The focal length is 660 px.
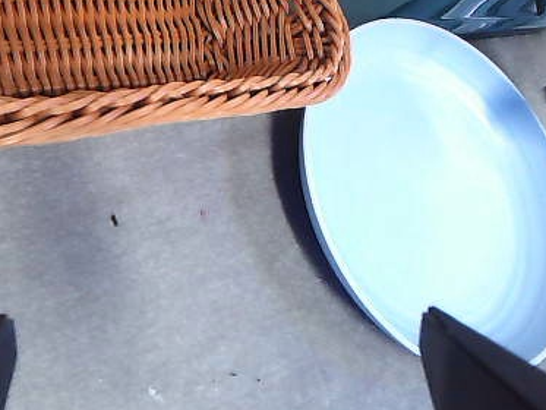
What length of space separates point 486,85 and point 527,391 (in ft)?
1.242

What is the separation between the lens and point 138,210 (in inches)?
11.47

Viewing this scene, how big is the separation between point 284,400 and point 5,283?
0.439 feet

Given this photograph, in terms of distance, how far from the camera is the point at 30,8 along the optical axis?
0.910 ft

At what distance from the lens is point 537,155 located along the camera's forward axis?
446mm

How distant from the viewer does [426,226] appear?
0.388 meters

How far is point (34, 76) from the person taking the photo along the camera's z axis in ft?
0.889

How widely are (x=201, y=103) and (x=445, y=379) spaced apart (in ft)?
0.527

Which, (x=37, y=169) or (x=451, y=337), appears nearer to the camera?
(x=451, y=337)

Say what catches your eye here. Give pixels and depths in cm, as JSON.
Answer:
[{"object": "plate", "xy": [444, 185], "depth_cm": 40.7}, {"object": "basket", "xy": [107, 104], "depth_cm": 22.4}]

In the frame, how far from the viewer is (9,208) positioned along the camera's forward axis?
0.260 m

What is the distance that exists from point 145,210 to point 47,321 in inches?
2.55

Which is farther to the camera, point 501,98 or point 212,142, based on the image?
point 501,98

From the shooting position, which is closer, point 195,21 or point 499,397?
point 499,397

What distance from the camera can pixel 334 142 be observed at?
1.205 feet

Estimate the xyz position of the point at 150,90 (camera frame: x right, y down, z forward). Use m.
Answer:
(-0.044, -0.041, 0.235)

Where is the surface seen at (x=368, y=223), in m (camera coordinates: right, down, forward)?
(0.051, 0.010, 0.364)

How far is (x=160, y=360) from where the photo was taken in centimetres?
27.8
